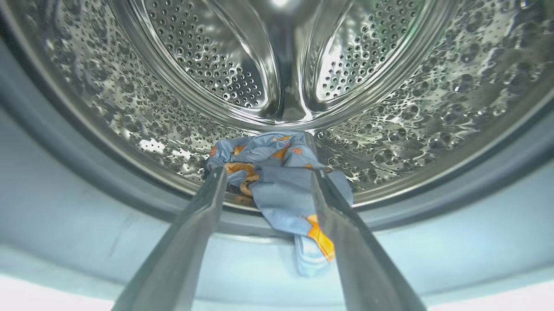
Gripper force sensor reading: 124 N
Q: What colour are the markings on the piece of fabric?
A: Orange.
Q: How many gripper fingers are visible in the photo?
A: Two gripper fingers.
Q: I want to know how far the blue garment at x=281, y=194 is from the camera.
A: 17.6 centimetres.
Q: How long would a straight line from the surface at x=68, y=230 to the blue garment at x=281, y=194 be?
A: It comes to 13.5 centimetres.
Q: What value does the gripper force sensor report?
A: The gripper force sensor reports 124 N.
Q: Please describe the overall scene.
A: The view looks into a shiny, perforated metal drum of the kind found in a washing machine. A patterned piece of fabric lies at the front edge of the drum, between the fingers of a gripper. A pale rim surrounds the opening in the lower part of the view.
